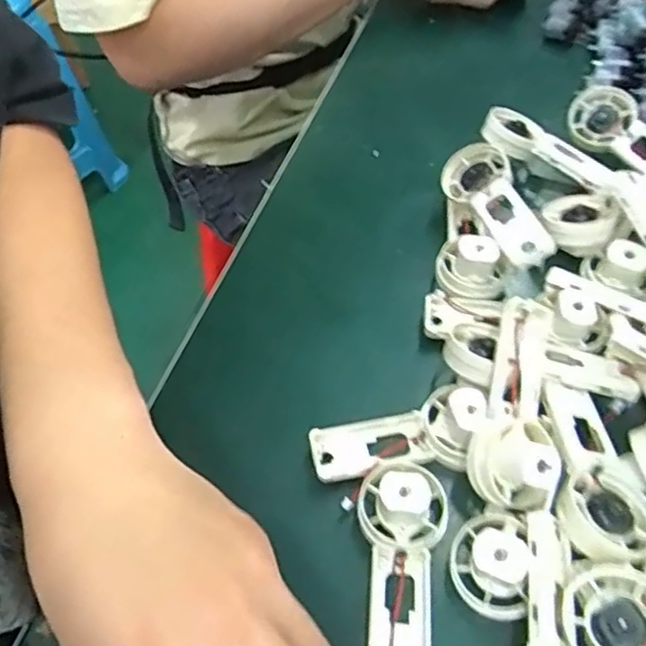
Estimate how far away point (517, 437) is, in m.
0.264
